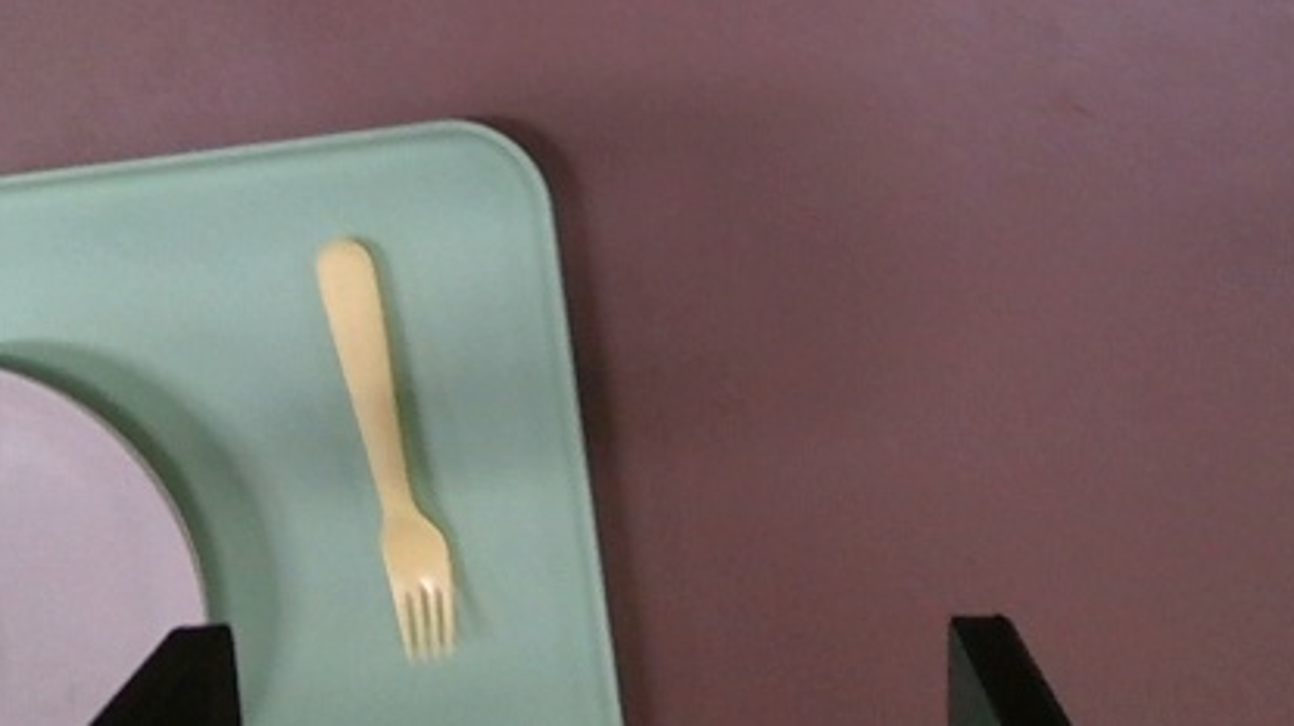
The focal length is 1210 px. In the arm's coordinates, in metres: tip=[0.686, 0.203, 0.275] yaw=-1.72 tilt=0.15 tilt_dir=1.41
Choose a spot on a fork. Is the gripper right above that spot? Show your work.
Fork: at (385, 444)
Where the gripper would land: (750, 278)
Gap right in the image: about -0.137 m
Gap up in the image: about -0.064 m
Image right, in the arm's axes = (cos(yaw), sin(yaw)) = (cos(-1.72), sin(-1.72)) = (-0.149, -0.989)
Image up, in the arm's axes = (-sin(yaw), cos(yaw)) = (0.989, -0.149)
Move = gap right * image right + gap up * image up = -0.137 * (-0.149, -0.989) + (-0.064) * (0.989, -0.149) = (-0.043, 0.145) m
Goal = tip + move = (0.686, 0.203) + (-0.043, 0.145) = (0.643, 0.348) m
Distance to move = sqrt((-0.043)^2 + 0.145^2) = 0.151 m
Lined up (within 0.02 m)? 0.151 >= 0.02, so no
